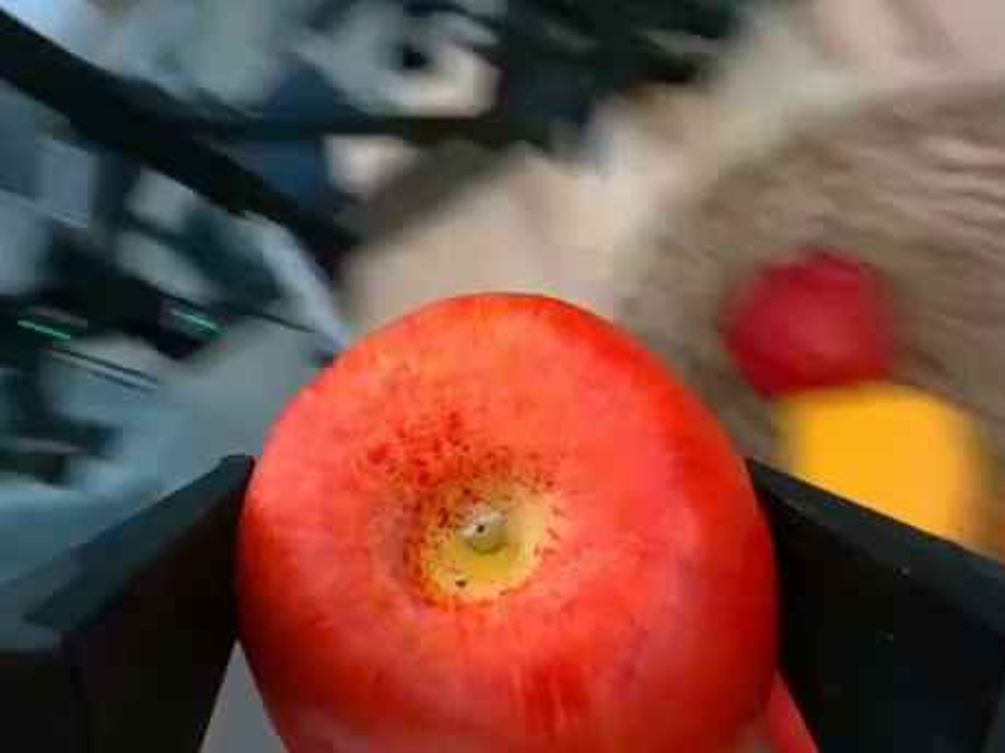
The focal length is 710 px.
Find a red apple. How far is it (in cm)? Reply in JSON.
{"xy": [509, 600], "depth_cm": 7.7}
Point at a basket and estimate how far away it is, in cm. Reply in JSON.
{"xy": [971, 184], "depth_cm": 31.2}
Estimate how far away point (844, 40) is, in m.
0.463
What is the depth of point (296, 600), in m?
0.080
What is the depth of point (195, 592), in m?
0.082
